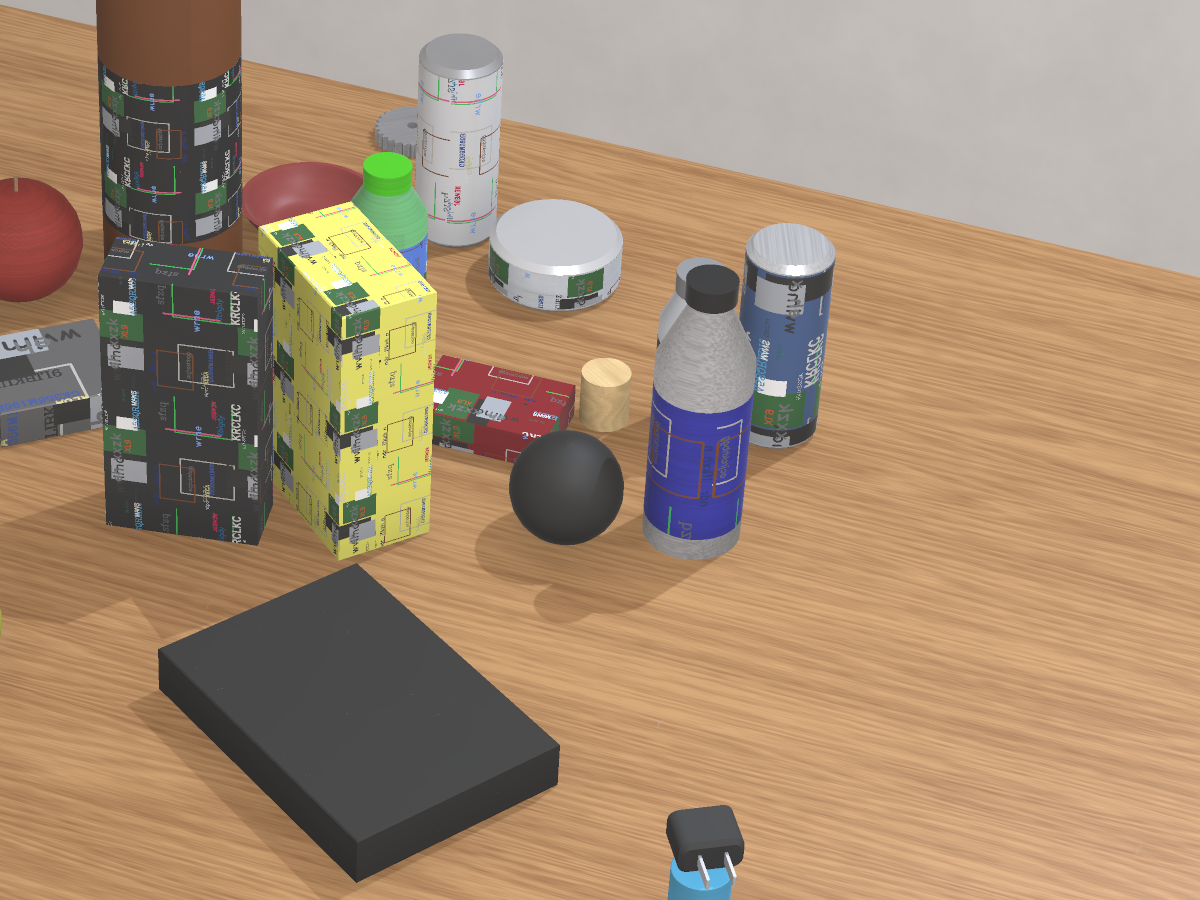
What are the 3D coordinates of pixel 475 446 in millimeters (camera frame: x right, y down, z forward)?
(-74, -2, 2209)

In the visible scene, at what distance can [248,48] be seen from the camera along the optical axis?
2749 mm

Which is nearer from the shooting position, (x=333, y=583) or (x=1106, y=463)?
(x=333, y=583)

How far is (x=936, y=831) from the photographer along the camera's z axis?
6.464ft

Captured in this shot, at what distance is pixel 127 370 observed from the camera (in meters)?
2.07

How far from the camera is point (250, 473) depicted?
2101 mm

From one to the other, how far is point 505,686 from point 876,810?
22.0 centimetres

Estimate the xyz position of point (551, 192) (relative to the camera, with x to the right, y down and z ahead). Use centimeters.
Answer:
(-3.2, -17.1, 244.8)

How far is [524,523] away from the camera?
2.13 m

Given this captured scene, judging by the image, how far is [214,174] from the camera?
2.29 meters

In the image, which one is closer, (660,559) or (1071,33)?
(660,559)

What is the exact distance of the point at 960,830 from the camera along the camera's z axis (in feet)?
6.47

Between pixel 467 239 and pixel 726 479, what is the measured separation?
346 millimetres

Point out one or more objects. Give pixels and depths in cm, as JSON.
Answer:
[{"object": "box", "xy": [358, 720], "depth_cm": 197.1}, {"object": "bottle", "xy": [700, 423], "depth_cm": 208.5}]

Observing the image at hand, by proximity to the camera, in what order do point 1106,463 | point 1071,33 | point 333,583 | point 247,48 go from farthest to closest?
1. point 247,48
2. point 1071,33
3. point 1106,463
4. point 333,583

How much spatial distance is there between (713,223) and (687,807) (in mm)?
568

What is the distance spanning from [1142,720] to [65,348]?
685 mm

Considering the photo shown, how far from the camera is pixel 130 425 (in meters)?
2.09
